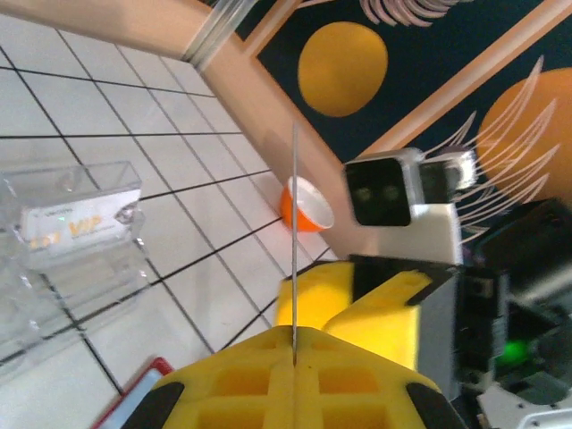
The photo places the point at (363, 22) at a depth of 66 centimetres.
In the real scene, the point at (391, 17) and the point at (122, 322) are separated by 65 centimetres, point to point.
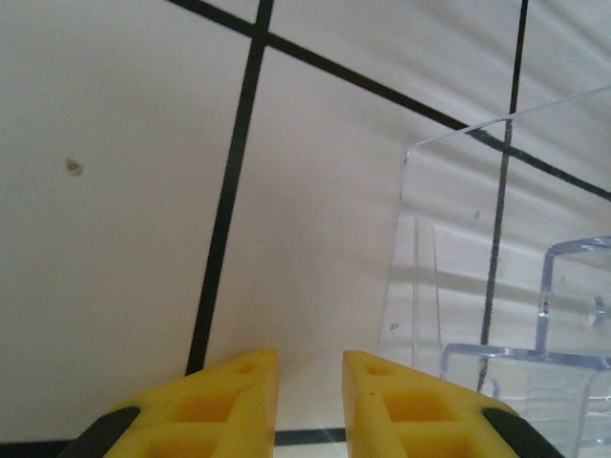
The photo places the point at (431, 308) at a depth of 12 centimetres.
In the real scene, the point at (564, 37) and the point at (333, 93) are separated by 12 centimetres, point to point.
